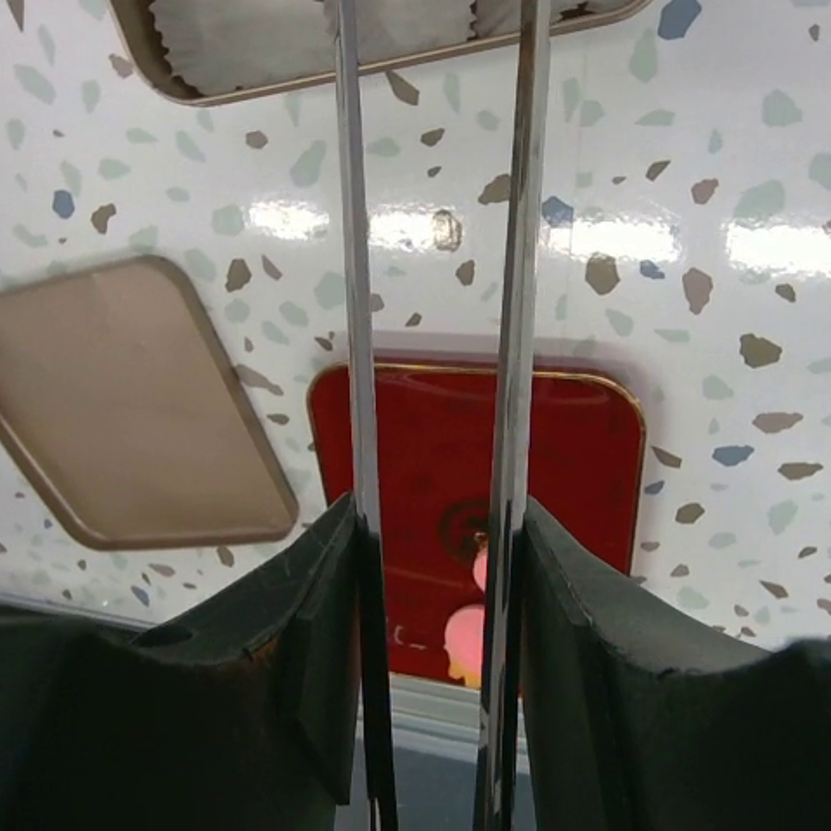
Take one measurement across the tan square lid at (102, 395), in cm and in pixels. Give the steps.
Physical size: about 18.9 cm
Edge pixels: (45, 281), (177, 546)
Size in the image = sqrt((177 - 45)^2 + (546 - 281)^2) = 296 px
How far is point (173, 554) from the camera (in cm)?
47.4
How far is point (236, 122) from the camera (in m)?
0.295
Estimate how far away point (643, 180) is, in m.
0.271
